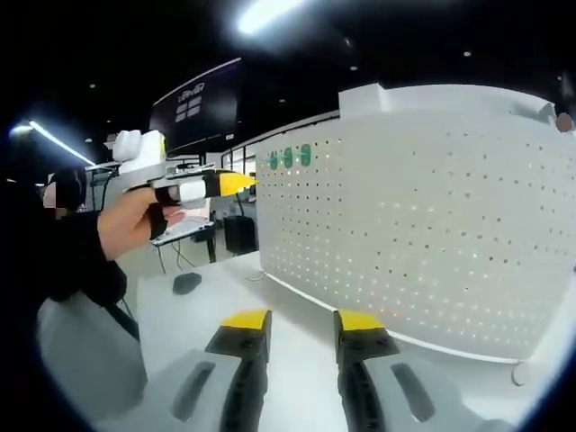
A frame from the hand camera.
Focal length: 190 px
[request] What distance separates the plate at pixel [432, 225] from the camera in centimeters?
[reply] 21.1 centimeters
[request] What distance separates the spot at pixel [229, 232] from the camera in centimeters?
[reply] 270.7 centimeters
[request] What distance separates the spot at pixel [264, 209] from the camera in centimeters?
[reply] 48.7 centimeters
[request] What distance separates the white table at pixel [207, 306] from the camera in centimeters?
[reply] 36.5 centimeters
[request] What distance separates the spot at pixel [171, 130] from the camera in centimeters?
[reply] 62.7 centimeters
[request] What distance separates the spot at pixel [142, 152] from the camera in centimeters?
[reply] 15.5 centimeters
